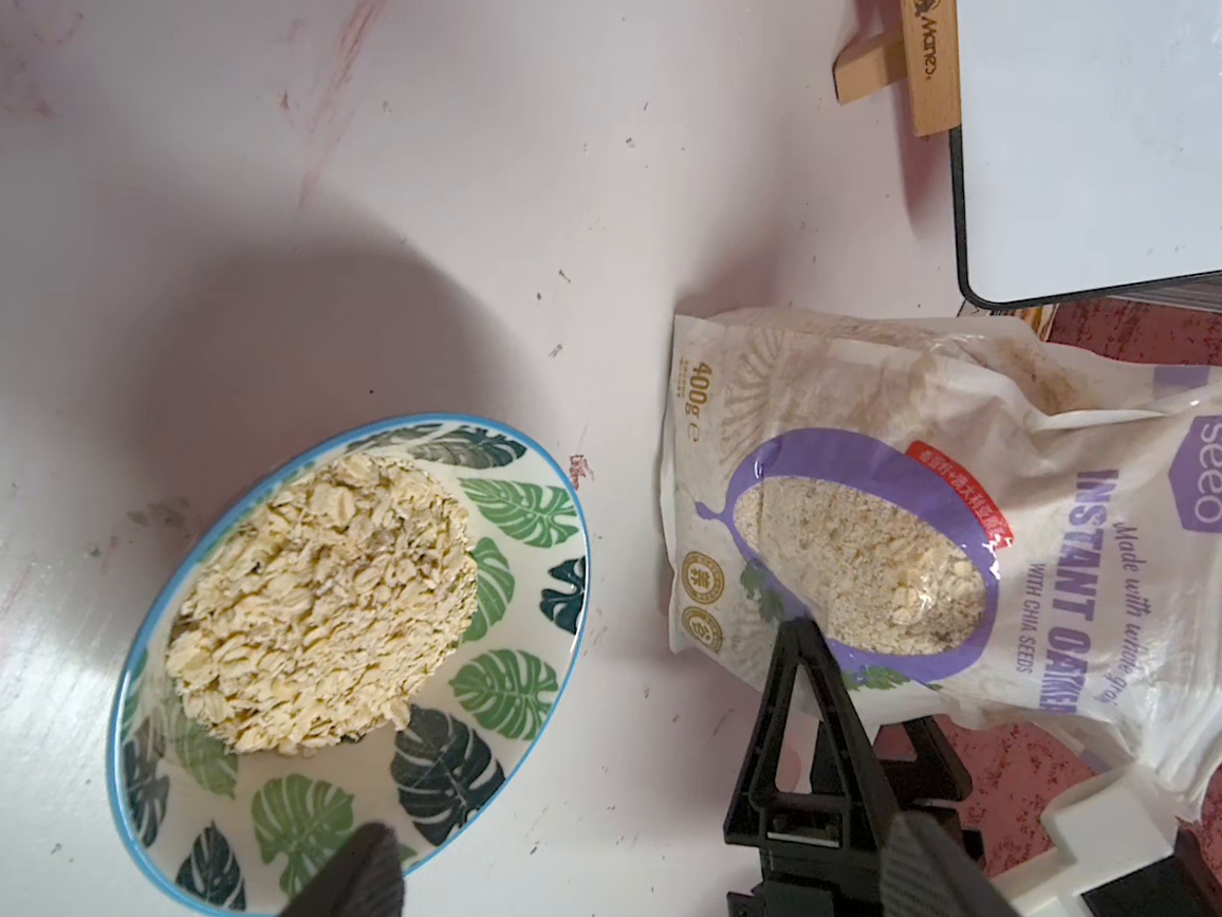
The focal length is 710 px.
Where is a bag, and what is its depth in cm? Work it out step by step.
Position in the image: (1014, 509)
Edge pixels: (934, 713), (1010, 317)
Size in pixels = sqrt((1010 - 934)^2 + (713 - 317)^2) = 403 px
Physical size ≈ 13.8 cm
Distance from the camera = focal length * physical size / size in pixels = 710 * 13.8 / 403 = 24.3 cm
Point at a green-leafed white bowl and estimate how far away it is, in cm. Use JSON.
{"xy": [232, 826], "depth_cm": 16.8}
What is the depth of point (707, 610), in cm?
32.1
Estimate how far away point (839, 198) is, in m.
0.380
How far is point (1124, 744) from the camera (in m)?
0.237
